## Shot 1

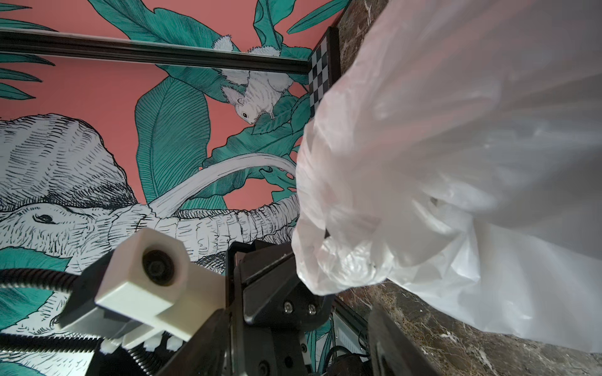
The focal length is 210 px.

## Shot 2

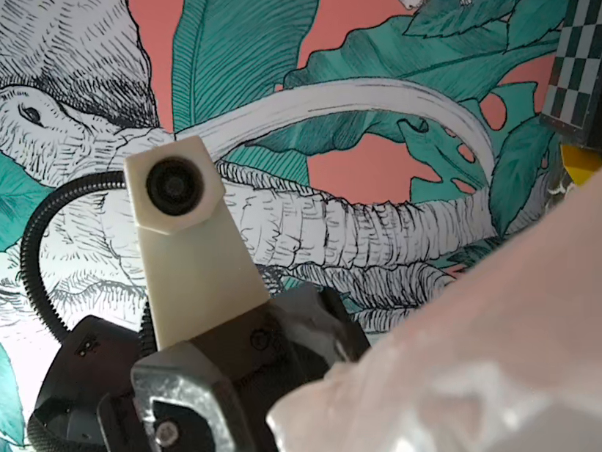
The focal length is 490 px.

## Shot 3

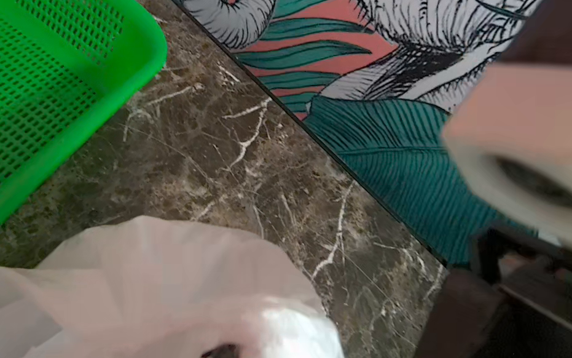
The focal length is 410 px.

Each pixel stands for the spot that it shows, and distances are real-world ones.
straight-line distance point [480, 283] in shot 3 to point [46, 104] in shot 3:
42.2 cm.
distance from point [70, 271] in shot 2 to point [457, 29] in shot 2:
64.8 cm.
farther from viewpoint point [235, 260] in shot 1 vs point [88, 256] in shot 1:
Point [88, 256] in shot 1.
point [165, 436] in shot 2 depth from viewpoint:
16.9 cm.
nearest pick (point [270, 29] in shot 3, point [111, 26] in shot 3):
Point [111, 26] in shot 3.
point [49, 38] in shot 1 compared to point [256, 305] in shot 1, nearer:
Point [256, 305] in shot 1.
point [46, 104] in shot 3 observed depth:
40.4 cm.
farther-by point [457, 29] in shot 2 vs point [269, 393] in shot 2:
43.9 cm.
